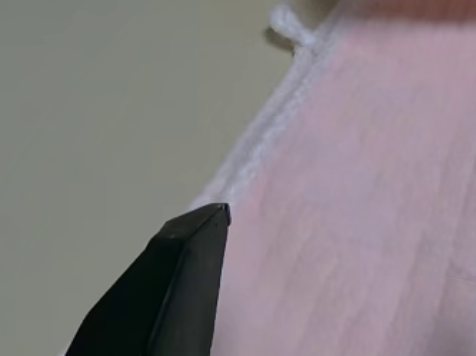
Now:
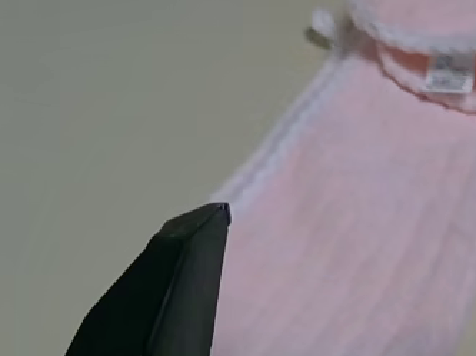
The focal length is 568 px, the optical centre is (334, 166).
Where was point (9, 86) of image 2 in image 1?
out of view
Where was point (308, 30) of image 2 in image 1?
[266, 30]
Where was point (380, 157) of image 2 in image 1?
[362, 179]
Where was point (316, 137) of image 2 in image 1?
[285, 158]
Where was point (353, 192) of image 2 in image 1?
[333, 224]
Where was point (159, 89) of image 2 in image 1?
[95, 107]
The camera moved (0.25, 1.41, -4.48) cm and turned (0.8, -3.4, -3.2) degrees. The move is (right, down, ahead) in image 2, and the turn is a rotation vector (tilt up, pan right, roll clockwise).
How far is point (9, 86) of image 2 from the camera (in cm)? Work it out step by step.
In image 1: out of view, so can't triangulate
Estimated depth ≈ 34.4 cm
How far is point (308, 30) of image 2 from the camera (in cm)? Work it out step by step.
In image 1: (266, 30)
Lens distortion: small
With the camera's turn undone = (266, 30) rotated by (-0.8, 3.4, 3.2) degrees = (308, 36)
Shift in y = 36 - 30 = 6 px, too small to triangulate
Estimated depth ≈ 37.8 cm
